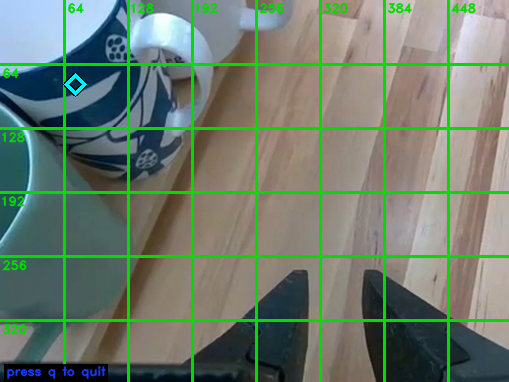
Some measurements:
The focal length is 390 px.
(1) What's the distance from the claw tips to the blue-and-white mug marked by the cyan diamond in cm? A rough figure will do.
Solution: 14 cm
